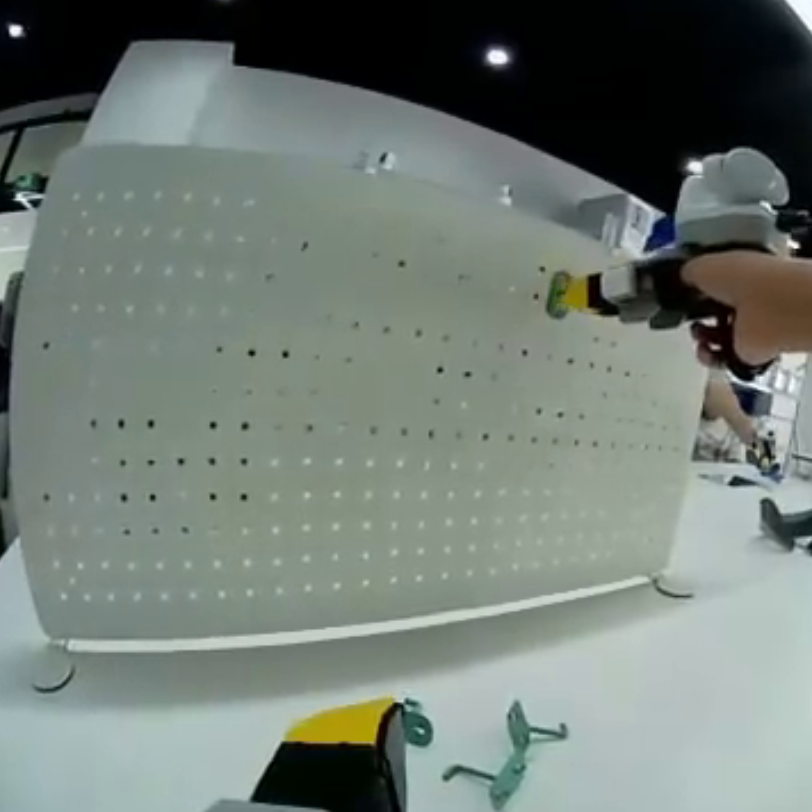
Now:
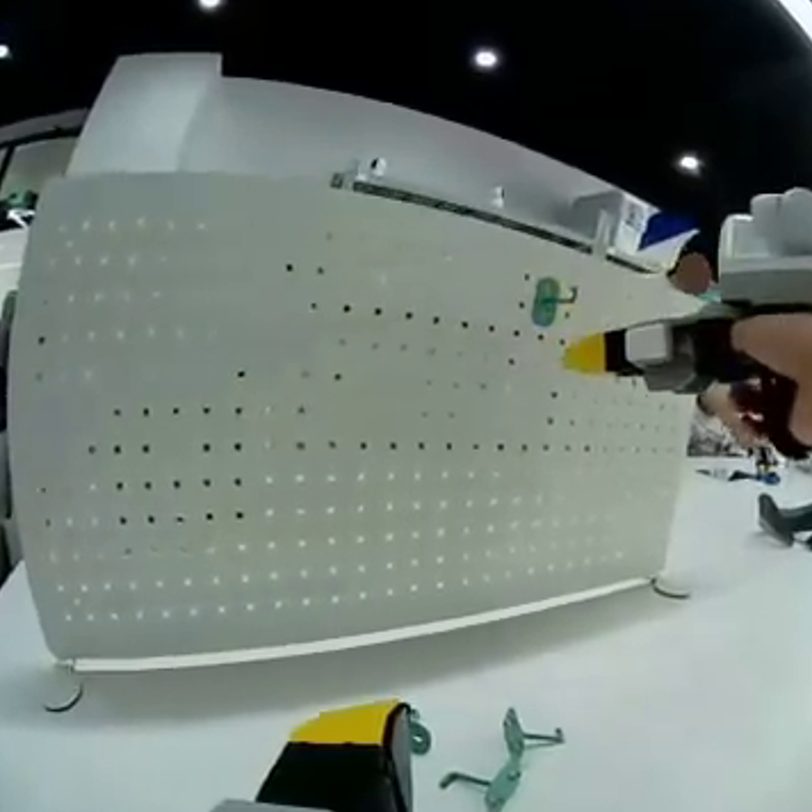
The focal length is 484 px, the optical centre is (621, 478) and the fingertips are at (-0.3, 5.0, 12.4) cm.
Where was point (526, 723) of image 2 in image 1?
[531, 716]
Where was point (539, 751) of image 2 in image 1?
[543, 745]
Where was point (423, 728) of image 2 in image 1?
[425, 720]
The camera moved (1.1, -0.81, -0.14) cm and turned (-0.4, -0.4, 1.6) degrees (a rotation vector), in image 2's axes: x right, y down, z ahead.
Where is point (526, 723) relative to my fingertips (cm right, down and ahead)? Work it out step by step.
Match in image 1: (531, 716)
Lens distortion: too large to triangulate
Depth by eye ≈ 32.2 cm
Right of the camera ≈ -7.1 cm
Down from the camera ≈ 18.2 cm
From the fingertips = (right, down, depth) - fingertips = (-7.1, 18.2, 32.2) - (-0.3, 5.0, 12.4) = (-6.8, 13.2, 19.8) cm
Would closing now pinch that exact spot? no
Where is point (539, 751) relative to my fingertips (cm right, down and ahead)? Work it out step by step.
Match in image 1: (543, 745)
Lens distortion: too large to triangulate
Depth by eye ≈ 29.5 cm
Right of the camera ≈ -5.7 cm
Down from the camera ≈ 19.0 cm
From the fingertips = (right, down, depth) - fingertips = (-5.7, 19.0, 29.5) - (-0.3, 5.0, 12.4) = (-5.4, 14.0, 17.1) cm
Would closing now pinch that exact spot? no
